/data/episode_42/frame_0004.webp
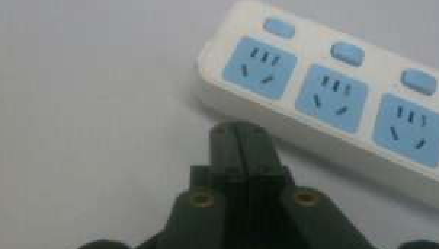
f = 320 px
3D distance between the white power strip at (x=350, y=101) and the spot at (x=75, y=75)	6.5 in
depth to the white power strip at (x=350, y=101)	6.7 in
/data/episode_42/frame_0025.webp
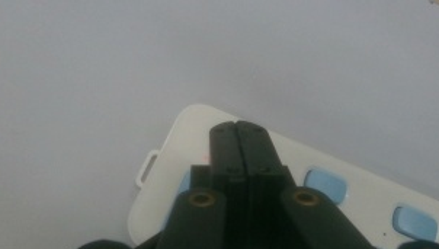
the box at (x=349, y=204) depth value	5.6 in
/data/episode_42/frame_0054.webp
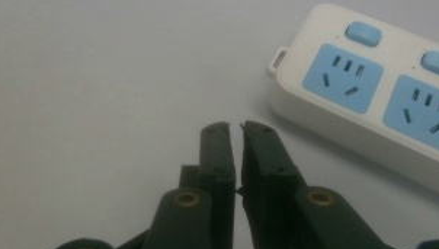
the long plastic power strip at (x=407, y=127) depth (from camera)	6.1 in
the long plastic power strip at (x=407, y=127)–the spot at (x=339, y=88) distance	1.4 in
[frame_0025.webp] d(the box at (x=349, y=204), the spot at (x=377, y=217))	0.5 in
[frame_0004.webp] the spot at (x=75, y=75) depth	7.8 in
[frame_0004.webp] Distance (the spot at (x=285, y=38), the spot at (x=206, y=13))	2.8 in
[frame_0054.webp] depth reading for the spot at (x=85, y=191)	6.6 in
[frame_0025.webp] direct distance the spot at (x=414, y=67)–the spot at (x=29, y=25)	9.7 in
